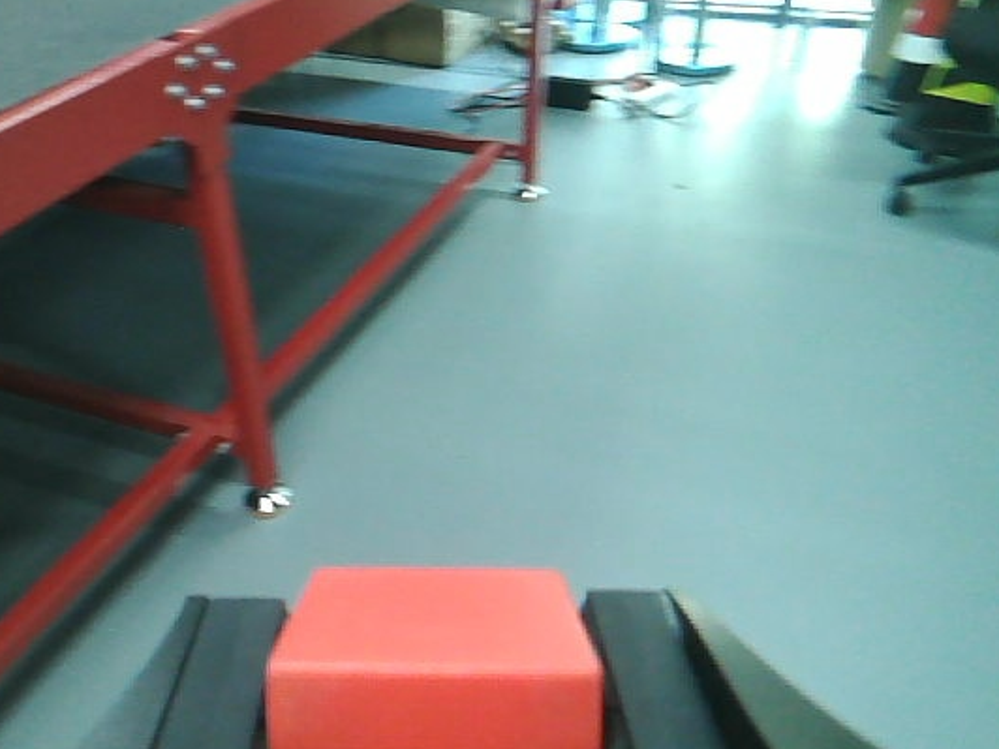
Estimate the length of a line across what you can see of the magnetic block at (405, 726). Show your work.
Actual size ≈ 3.5 cm
Endpoints: (267, 726), (599, 726)
Apparent size = 599 − 267 = 332 px
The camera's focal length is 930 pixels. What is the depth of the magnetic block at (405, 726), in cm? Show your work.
Depth = focal length × actual size / apparent size = 930 × 3.5 / 332 = 9.8 cm
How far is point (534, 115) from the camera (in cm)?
256.3
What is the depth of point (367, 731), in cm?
9.7
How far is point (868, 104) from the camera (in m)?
3.04
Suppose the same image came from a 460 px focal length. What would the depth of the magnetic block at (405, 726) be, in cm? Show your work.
Depth = focal length × actual size / apparent size = 460 × 3.5 / 332 = 4.8 cm
